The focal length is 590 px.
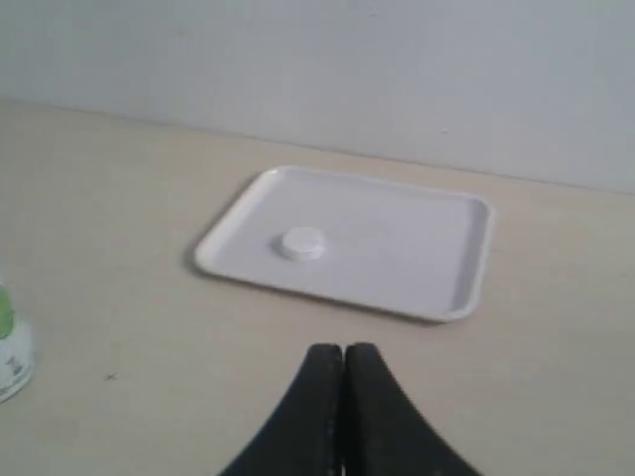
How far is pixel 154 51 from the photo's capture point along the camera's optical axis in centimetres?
73.7

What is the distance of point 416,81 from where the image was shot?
64.4 cm

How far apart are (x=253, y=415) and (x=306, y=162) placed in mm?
365

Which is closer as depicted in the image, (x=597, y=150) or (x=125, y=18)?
(x=597, y=150)

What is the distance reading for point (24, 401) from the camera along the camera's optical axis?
1.395 feet

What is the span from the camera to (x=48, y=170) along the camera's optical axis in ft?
2.249

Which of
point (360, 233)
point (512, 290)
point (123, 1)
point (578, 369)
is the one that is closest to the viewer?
point (578, 369)

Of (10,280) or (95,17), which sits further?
(95,17)

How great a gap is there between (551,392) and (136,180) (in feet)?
1.568

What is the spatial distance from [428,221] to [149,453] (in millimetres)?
341

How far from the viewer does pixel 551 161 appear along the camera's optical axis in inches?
25.43

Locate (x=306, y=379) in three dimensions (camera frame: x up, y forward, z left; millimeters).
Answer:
(-24, 100, 2)

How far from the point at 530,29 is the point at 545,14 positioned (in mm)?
18

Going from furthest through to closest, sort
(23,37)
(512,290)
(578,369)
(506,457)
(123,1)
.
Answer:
1. (23,37)
2. (123,1)
3. (512,290)
4. (578,369)
5. (506,457)

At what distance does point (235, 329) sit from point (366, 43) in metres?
0.348

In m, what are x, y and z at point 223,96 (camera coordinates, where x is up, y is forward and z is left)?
(0.178, 0.742, 0.118)

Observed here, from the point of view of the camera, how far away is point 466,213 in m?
0.609

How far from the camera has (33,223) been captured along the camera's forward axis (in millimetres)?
598

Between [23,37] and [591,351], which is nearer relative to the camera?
[591,351]

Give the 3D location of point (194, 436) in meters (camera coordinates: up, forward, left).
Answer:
(-0.133, 0.402, 0.082)

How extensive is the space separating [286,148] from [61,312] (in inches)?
13.49

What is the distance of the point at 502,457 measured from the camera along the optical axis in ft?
1.263

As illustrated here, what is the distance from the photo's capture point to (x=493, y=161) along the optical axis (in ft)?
2.197
